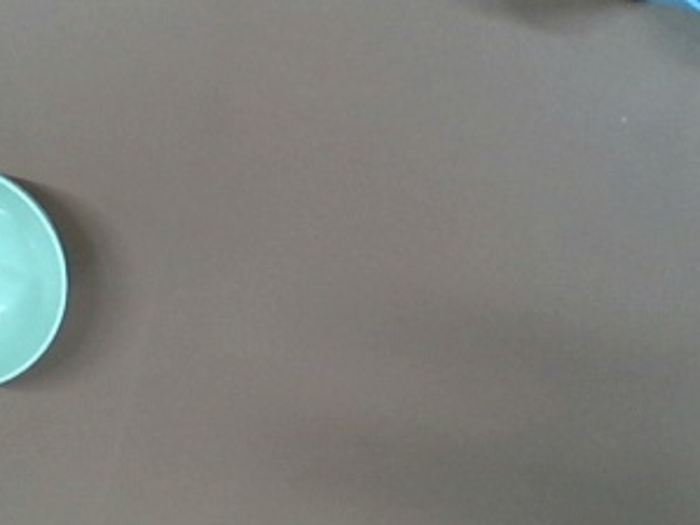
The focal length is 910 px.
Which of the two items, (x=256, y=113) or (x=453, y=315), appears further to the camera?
(x=453, y=315)

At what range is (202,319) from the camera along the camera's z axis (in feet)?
1.841

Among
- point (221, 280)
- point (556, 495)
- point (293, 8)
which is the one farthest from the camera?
point (556, 495)

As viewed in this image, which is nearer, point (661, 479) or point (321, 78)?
point (321, 78)

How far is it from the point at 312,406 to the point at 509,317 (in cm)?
13.5

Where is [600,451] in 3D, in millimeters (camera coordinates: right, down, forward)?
(159, 121, 608)

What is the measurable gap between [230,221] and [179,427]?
14.0 centimetres

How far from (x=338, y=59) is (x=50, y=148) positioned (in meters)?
0.179

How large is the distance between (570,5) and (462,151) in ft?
0.330

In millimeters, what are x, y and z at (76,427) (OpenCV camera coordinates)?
(-178, 107, 571)

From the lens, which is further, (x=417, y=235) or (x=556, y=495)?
(x=556, y=495)

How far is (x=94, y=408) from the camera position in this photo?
56.9 centimetres

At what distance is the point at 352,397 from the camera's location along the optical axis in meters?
0.583

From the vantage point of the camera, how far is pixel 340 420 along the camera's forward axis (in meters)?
0.586

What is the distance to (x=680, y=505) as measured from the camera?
623mm

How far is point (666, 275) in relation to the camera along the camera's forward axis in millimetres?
584

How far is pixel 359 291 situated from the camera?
567 mm

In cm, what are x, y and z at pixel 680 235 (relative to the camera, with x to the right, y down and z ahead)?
(19.7, -1.6, 57.8)

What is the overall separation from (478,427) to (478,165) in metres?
0.169

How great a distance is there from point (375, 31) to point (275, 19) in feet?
0.192

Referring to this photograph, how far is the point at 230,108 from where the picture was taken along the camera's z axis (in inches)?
20.96

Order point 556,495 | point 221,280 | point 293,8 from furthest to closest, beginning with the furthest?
point 556,495
point 221,280
point 293,8

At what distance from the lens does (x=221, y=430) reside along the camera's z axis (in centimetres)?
58.0
